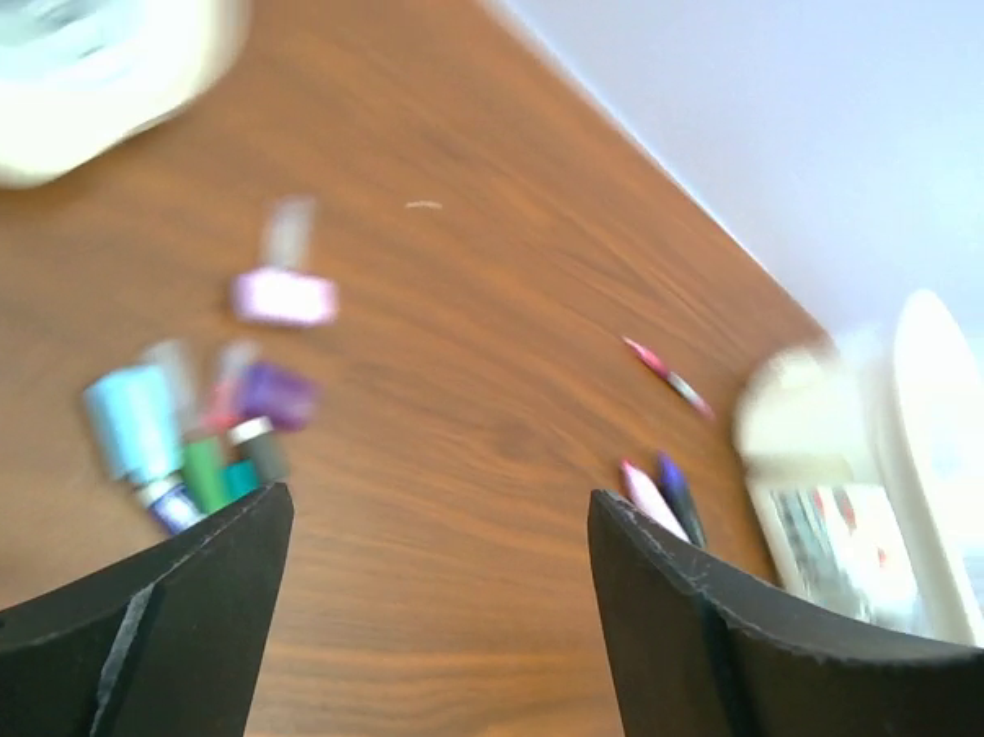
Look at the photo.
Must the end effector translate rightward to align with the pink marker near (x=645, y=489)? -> yep
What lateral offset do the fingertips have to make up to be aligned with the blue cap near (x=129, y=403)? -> The lateral offset of the blue cap near (x=129, y=403) from the gripper fingertips is 0.125 m left.
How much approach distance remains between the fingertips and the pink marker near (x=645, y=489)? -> In the pointing direction, the distance still to close between the jaws and the pink marker near (x=645, y=489) is 0.188 m.
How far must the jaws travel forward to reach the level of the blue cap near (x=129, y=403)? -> Moving straight along its axis, the tool tip reaches the level of the blue cap near (x=129, y=403) after 0.083 m.
